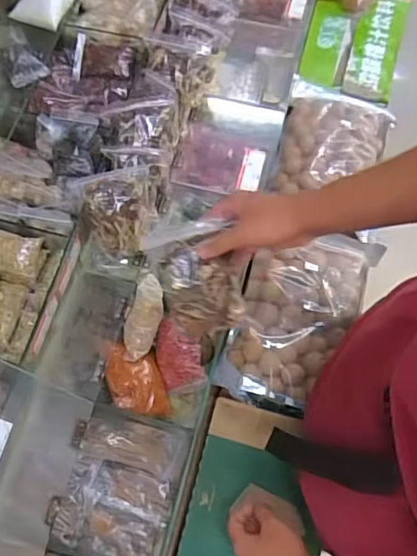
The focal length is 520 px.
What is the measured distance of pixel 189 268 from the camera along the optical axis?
2.017 ft

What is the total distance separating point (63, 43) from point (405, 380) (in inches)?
33.87

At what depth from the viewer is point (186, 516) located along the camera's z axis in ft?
2.392

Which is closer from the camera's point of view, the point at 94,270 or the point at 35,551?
the point at 35,551

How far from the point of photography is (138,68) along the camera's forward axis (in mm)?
924

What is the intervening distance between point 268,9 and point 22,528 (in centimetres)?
110.4

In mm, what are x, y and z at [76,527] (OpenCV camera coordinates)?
(-190, 360, 702)

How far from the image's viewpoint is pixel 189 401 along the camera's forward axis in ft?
2.630

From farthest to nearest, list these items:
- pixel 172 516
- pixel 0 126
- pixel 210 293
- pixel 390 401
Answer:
pixel 0 126
pixel 172 516
pixel 210 293
pixel 390 401

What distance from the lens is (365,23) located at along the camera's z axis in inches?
46.96

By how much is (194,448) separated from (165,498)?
3.64 inches

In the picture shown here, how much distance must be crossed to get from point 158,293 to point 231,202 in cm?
21.2

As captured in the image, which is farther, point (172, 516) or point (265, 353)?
point (265, 353)

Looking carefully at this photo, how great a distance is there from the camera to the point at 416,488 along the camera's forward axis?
1.219 feet

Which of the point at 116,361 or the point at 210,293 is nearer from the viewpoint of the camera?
the point at 210,293

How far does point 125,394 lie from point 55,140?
1.414 feet

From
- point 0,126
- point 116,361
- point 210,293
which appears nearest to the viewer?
point 210,293

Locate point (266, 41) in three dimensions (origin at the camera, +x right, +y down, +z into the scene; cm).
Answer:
(11.1, -47.8, 112.6)

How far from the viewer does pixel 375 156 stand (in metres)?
0.980

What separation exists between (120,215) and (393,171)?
39.5 centimetres

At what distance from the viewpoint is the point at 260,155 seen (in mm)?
934

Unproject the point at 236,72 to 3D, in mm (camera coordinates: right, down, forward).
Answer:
(53, -437, 1171)

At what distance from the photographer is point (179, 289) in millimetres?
634
